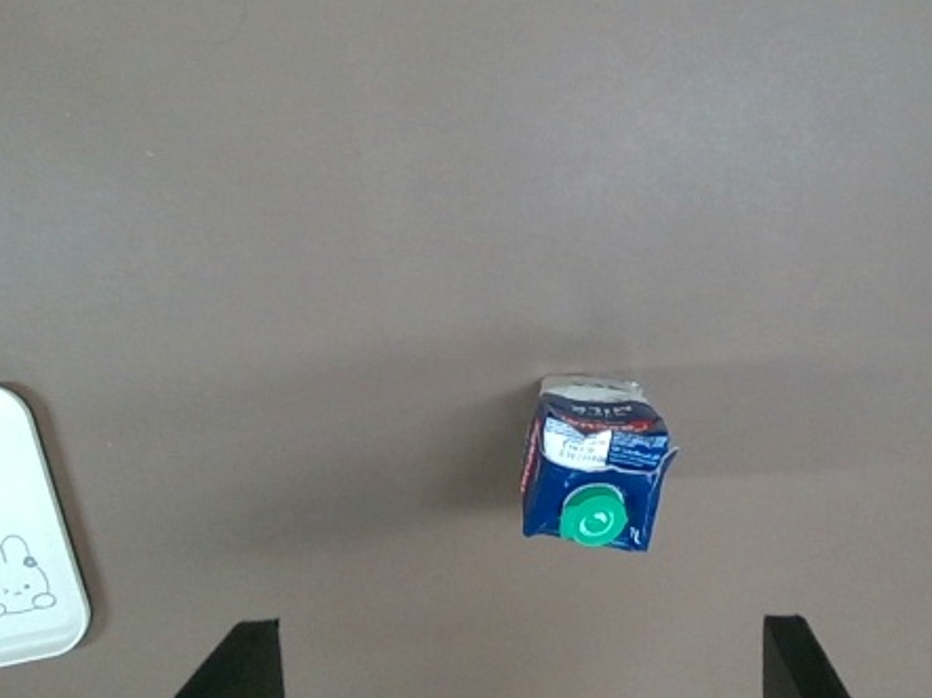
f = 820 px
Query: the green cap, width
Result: 3.1 cm
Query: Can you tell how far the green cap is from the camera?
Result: 41.3 cm
